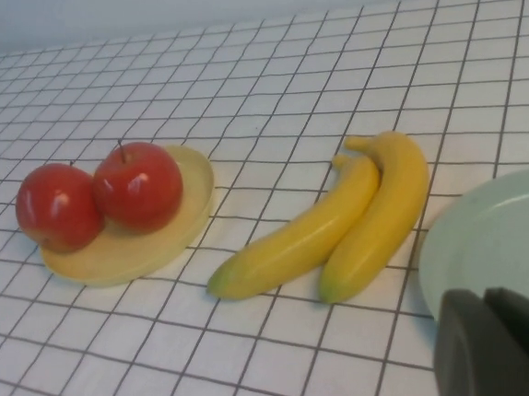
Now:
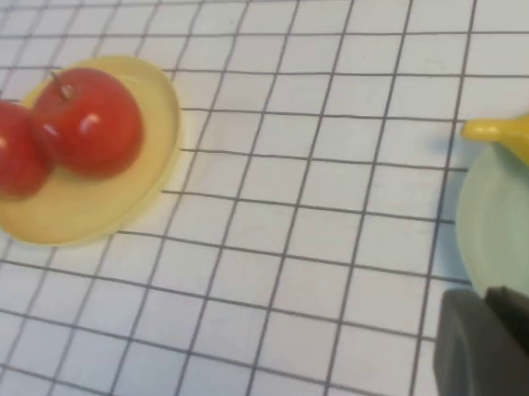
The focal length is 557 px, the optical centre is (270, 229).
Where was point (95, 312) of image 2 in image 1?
[106, 341]
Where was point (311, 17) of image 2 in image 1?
[320, 124]
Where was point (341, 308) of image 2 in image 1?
[320, 338]
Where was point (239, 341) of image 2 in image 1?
[227, 364]
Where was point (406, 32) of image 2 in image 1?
[393, 134]
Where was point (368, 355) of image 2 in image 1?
[339, 375]
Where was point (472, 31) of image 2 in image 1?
[450, 132]
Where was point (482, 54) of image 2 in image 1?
[457, 148]
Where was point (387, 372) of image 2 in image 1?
[354, 389]
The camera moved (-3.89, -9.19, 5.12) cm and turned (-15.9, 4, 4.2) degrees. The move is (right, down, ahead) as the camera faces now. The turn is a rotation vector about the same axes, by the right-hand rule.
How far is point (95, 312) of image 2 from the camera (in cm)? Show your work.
Same point in image 1: (106, 341)
Lens distortion: small
With the camera's turn undone = (106, 341) rotated by (15.9, -4, -4.2) degrees = (69, 199)
Disparity in y = 199 - 312 = -113 px
Pixels from centre = 199 - 229 = -30 px
Depth = (focal length * move down - pixels from centre * move ahead) / disparity = (557 * (-9.19) - (-30) * 5.12) / (-113) = (-5118.83 - (-153.6)) / (-113) = -4965.23 / (-113) = 43.9 cm
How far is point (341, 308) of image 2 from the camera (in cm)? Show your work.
Same point in image 1: (320, 338)
Lens distortion: small
With the camera's turn undone = (320, 338) rotated by (15.9, -4, -4.2) degrees = (282, 179)
Disparity in y = 179 - 308 = -129 px
Pixels from centre = 179 - 229 = -50 px
Depth = (focal length * move down - pixels from centre * move ahead) / disparity = (557 * (-9.19) - (-50) * 5.12) / (-129) = (-5118.83 - (-256)) / (-129) = -4862.83 / (-129) = 37.7 cm
